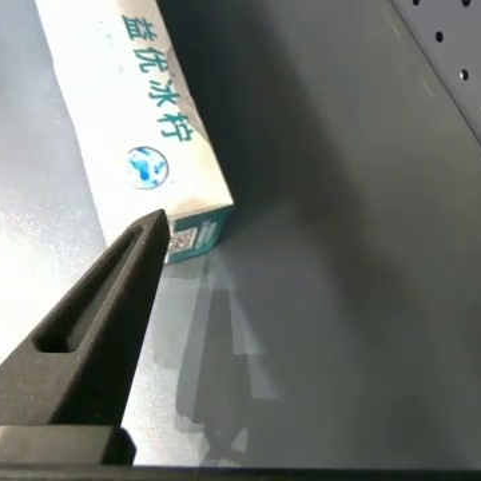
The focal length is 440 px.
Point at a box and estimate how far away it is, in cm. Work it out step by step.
Location: (148, 155)
Endpoints: (78, 139), (194, 104)
Size in the image = √((194 − 78)² + (139 − 104)²) = 121 px
Physical size ≈ 4.2 cm
Depth = focal length × physical size / size in the image = 440 × 4.2 / 121 = 15.3 cm
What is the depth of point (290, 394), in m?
0.18
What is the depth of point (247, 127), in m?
0.21
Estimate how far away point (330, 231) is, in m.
0.21
